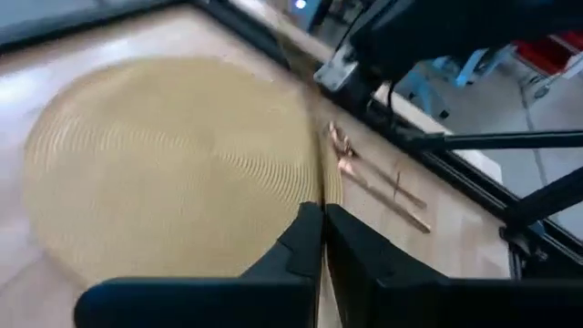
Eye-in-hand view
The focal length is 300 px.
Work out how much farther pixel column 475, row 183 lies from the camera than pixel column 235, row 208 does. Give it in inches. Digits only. 8.0
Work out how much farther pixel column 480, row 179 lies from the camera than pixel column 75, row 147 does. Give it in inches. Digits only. 9.5
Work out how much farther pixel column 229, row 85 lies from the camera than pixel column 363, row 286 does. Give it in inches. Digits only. 15.8
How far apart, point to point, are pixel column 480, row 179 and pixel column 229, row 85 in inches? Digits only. 19.2
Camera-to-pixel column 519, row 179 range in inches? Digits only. 92.5
